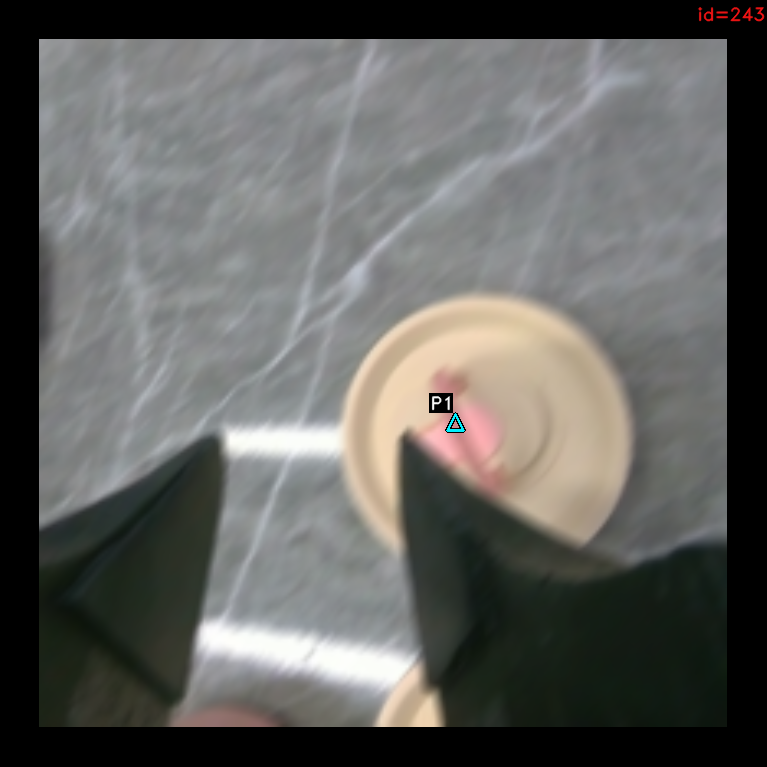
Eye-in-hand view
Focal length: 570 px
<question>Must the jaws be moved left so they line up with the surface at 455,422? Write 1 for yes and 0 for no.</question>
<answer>0</answer>
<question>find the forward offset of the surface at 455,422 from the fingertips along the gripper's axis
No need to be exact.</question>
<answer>~37 millimeters</answer>
